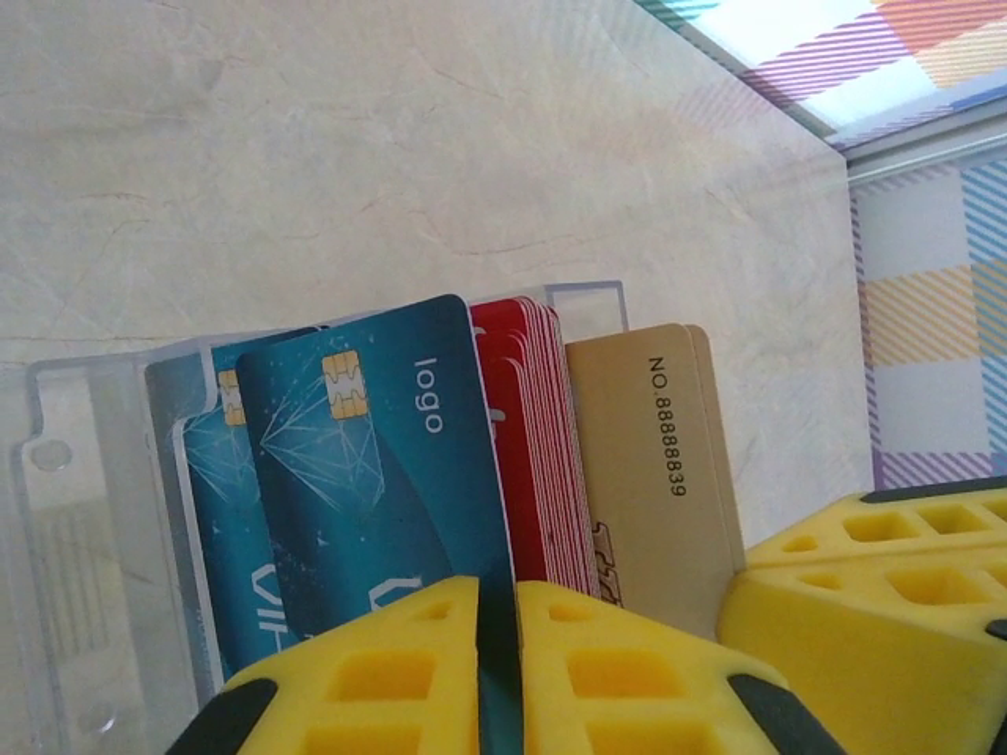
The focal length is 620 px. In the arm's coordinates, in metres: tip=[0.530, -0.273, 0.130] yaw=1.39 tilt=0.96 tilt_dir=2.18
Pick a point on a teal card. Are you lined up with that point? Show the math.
Teal card: at (378, 456)
Spot straight below the gripper: (222, 557)
Error right in the picture ≈ -0.013 m (as if seen from straight overhead; perspective puts the point's pixel right of the landing spot)
Error up in the picture ≈ 0.024 m
Picture right, in the arm's axes = (cos(yaw), sin(yaw)) = (cos(1.39), sin(1.39)) = (0.180, 0.984)
Picture up, in the arm's axes = (-sin(yaw), cos(yaw)) = (-0.984, 0.180)
Move = error right × picture right + error up × picture up = -0.013 × (0.180, 0.984) + 0.024 × (-0.984, 0.180) = (-0.026, -0.008) m
Target = tip + move = (0.530, -0.273) + (-0.026, -0.008) = (0.504, -0.281) m
Distance to move = √((-0.026)² + (-0.008)²) = 0.027 m
Lined up (within 0.02 m)? 0.027 ≥ 0.02, so no
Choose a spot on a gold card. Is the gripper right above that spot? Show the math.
Gold card: at (653, 456)
Spot straight below the gripper: (222, 557)
Error right in the picture ≈ 0.027 m
Error up in the picture ≈ 0.023 m
Picture right, in the arm's axes = (cos(yaw), sin(yaw)) = (cos(1.39), sin(1.39)) = (0.180, 0.984)
Picture up, in the arm's axes = (-sin(yaw), cos(yaw)) = (-0.984, 0.180)
Move = error right × picture right + error up × picture up = 0.027 × (0.180, 0.984) + 0.023 × (-0.984, 0.180) = (-0.018, 0.031) m
Target = tip + move = (0.530, -0.273) + (-0.018, 0.031) = (0.512, -0.242) m
Distance to move = √((-0.018)² + 0.031²) = 0.036 m
Lined up (within 0.02 m)? 0.036 ≥ 0.02, so no
